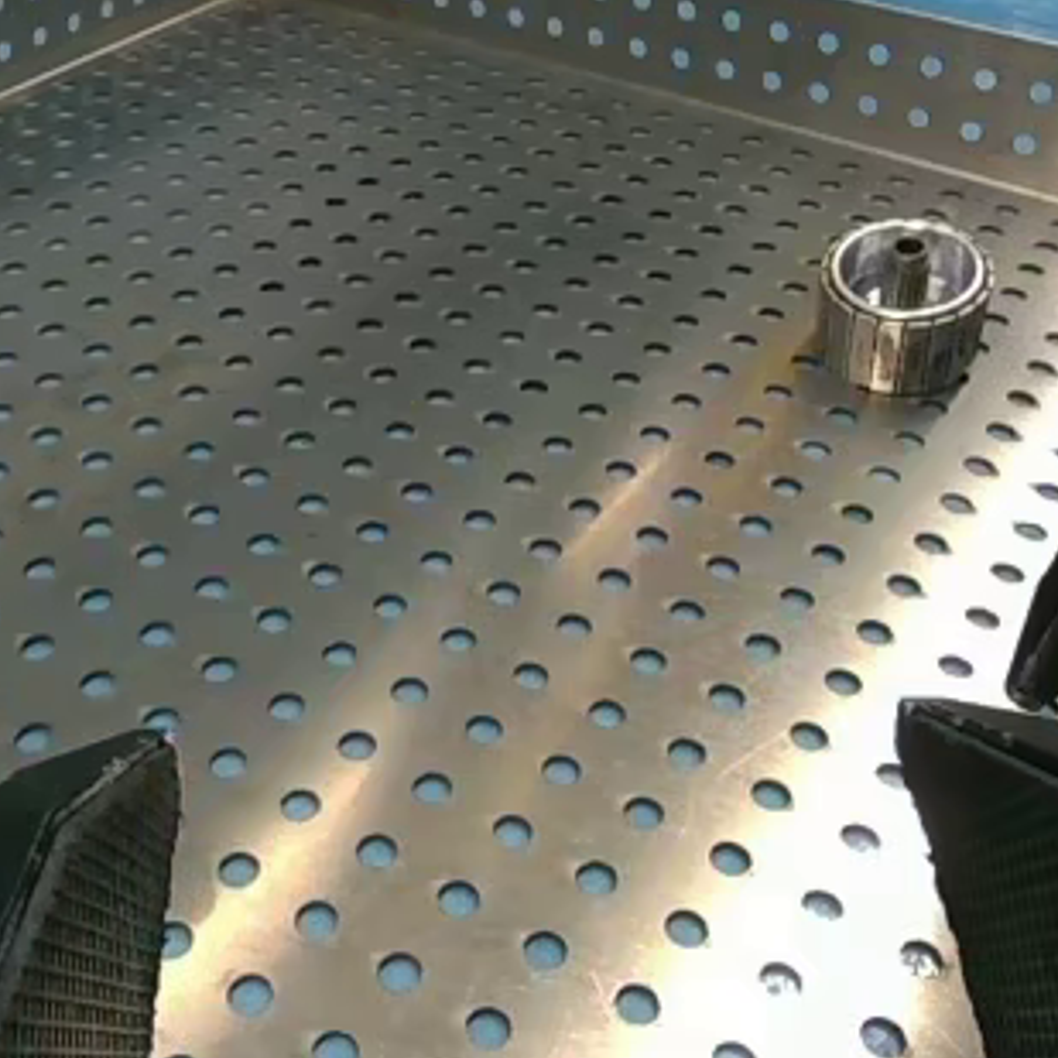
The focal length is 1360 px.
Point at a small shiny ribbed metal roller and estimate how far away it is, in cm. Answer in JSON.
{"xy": [902, 282], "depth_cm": 30.2}
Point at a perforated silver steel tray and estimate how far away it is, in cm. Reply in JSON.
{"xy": [241, 316], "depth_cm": 33.6}
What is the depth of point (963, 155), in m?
0.389
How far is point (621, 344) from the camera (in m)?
0.323
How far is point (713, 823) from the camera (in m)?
0.218
